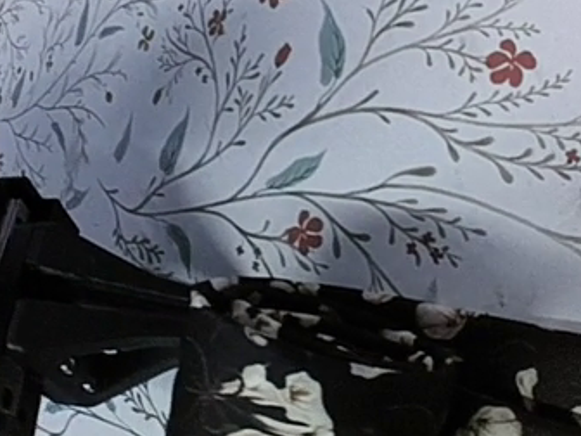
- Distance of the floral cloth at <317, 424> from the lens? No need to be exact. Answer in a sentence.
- The distance from the camera to the floral cloth at <317, 424> is 0.13 meters.
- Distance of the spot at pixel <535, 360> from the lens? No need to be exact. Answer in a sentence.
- The distance from the camera to the spot at pixel <535, 360> is 0.14 meters.
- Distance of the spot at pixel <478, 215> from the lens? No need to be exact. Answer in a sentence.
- The distance from the camera to the spot at pixel <478, 215> is 0.16 meters.
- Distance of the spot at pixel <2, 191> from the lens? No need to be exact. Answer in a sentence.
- The distance from the camera to the spot at pixel <2, 191> is 0.22 meters.
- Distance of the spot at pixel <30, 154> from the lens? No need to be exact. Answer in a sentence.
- The distance from the camera to the spot at pixel <30, 154> is 0.38 meters.
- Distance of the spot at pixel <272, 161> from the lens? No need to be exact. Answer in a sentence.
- The distance from the camera to the spot at pixel <272, 161> is 0.21 meters.
